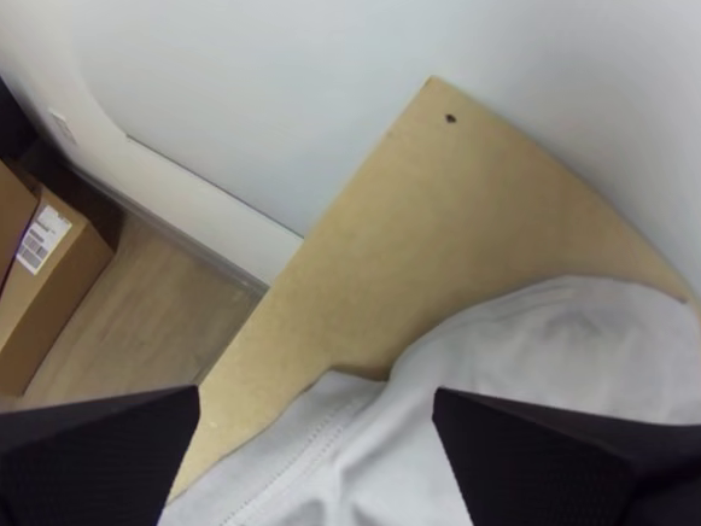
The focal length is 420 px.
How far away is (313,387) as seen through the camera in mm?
163

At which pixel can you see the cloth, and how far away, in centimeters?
[536,357], 18.5 centimeters

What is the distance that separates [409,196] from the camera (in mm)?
201

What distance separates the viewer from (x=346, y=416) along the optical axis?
0.516ft

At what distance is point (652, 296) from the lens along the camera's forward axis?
21.3 centimetres

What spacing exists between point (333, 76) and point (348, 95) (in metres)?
0.019

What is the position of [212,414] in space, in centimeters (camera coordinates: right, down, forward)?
(-5.4, 6.0, 15.1)

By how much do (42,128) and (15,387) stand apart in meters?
0.692

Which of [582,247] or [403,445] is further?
[582,247]

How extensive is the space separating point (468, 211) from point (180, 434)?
0.549 feet

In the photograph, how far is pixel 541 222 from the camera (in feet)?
0.695

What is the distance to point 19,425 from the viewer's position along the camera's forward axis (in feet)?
0.146

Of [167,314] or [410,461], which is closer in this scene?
[410,461]

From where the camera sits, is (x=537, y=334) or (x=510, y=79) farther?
(x=510, y=79)

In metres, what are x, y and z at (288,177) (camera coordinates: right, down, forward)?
(-0.066, -0.093, 0.446)

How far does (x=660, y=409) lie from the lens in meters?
0.181

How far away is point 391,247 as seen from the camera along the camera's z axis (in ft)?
0.621

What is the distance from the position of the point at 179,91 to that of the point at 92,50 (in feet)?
0.534
